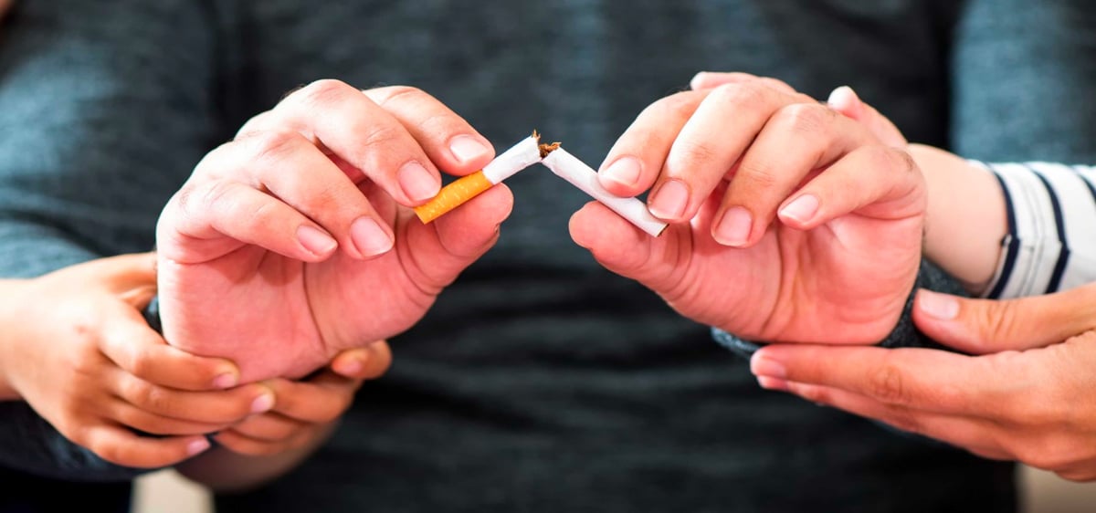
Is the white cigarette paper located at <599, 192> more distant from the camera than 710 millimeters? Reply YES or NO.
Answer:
NO
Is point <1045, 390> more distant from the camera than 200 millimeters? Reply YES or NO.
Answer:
YES
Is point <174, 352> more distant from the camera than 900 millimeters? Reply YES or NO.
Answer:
NO
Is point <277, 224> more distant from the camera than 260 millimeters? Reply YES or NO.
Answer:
YES
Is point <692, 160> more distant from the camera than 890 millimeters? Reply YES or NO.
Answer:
NO
